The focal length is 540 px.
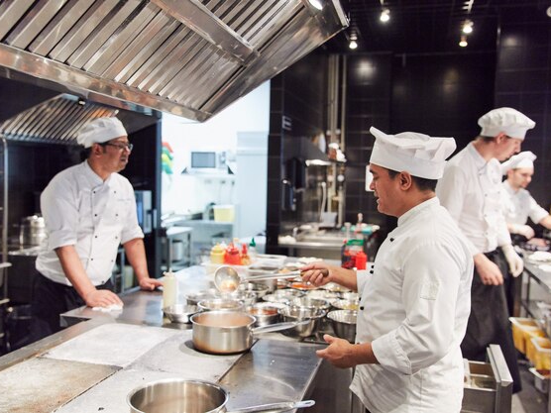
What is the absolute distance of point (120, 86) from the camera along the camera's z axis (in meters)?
2.05

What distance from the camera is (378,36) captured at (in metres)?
7.43

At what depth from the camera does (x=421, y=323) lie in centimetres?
156

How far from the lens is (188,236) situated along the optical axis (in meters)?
7.20

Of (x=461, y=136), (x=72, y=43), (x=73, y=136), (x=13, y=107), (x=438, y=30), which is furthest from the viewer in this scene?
(x=461, y=136)

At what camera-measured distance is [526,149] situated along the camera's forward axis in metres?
6.43

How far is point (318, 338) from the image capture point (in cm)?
225

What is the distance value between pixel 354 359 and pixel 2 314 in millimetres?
3740

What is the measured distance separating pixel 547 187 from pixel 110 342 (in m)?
5.85

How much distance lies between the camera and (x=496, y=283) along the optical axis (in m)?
3.22

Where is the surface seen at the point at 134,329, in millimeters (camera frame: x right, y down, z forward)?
(-587, 511, 2239)

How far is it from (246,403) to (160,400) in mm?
243

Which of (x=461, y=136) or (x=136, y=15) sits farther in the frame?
(x=461, y=136)

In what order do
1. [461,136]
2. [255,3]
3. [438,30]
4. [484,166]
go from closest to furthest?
1. [255,3]
2. [484,166]
3. [438,30]
4. [461,136]

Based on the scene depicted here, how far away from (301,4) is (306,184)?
4.42 metres

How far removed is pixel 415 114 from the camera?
889cm

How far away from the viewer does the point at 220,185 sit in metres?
8.38

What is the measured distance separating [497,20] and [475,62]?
5.98 ft

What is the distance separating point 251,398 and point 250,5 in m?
1.44

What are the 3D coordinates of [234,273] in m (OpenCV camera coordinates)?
(-0.21, 0.35, 2.76)

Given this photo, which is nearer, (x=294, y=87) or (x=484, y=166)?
(x=484, y=166)

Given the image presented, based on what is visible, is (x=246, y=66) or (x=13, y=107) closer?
(x=246, y=66)

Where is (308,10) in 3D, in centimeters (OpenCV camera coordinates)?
(14, -85, 233)
